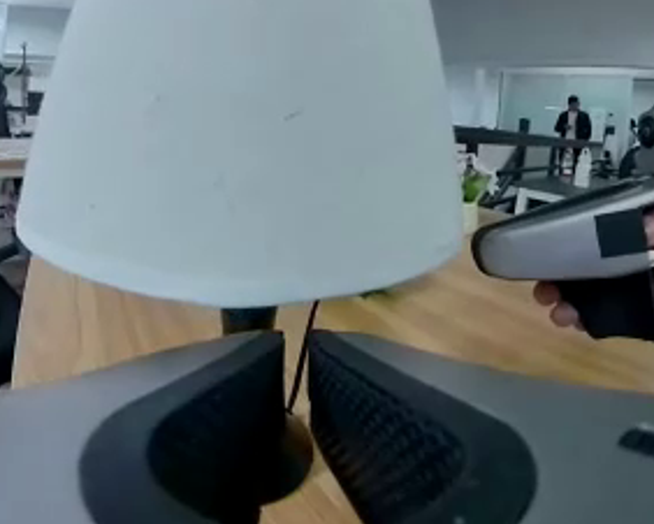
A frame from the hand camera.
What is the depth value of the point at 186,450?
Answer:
3.1 in
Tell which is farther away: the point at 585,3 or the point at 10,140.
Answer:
the point at 585,3
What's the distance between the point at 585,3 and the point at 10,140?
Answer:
277.2 in
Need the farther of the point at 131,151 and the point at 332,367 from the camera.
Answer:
the point at 332,367
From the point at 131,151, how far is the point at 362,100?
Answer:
2.7 in
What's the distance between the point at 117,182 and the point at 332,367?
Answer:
3.2 in
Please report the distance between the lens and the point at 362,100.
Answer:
3.8 in
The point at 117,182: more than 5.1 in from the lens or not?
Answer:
no
